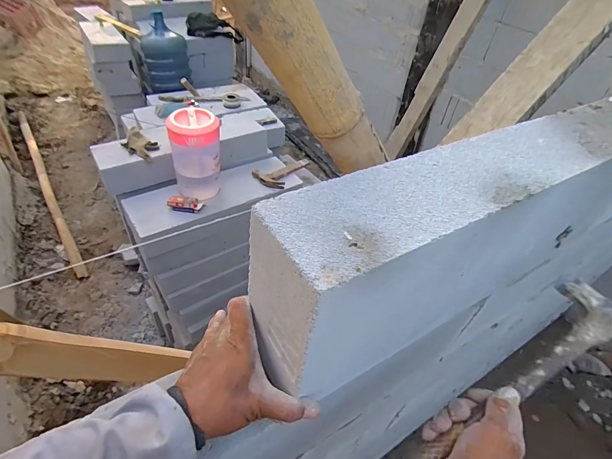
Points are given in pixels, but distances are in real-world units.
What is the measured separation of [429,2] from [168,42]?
61.73 inches

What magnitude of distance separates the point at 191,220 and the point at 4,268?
4.088ft

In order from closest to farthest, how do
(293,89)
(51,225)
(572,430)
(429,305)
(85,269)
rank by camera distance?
(293,89), (429,305), (572,430), (85,269), (51,225)

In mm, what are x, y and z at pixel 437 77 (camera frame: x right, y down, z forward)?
(682, -792, 1869)

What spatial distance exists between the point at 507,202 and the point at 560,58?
0.806 metres

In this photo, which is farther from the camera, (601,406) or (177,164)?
(601,406)

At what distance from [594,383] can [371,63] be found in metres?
2.304

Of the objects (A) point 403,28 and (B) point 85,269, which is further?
(A) point 403,28

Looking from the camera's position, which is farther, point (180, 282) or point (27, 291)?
point (27, 291)

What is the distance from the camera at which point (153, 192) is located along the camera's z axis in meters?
1.192

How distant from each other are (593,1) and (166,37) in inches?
80.35

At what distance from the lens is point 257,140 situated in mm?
1374

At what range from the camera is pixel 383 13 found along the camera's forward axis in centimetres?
241.5

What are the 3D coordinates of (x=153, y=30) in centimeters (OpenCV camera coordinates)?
(-90.4, -117.8, 207.5)

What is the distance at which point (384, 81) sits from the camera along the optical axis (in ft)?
8.350

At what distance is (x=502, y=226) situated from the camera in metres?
0.339

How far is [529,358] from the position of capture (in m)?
1.807

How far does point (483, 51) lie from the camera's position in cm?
191.7

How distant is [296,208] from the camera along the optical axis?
281 mm

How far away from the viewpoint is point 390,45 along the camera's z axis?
2.425 m

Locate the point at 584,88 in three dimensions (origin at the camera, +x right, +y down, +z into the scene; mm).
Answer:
(1192, -605, 1564)

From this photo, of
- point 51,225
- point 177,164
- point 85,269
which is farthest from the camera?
point 51,225

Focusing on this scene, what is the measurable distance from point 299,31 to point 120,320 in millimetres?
1932
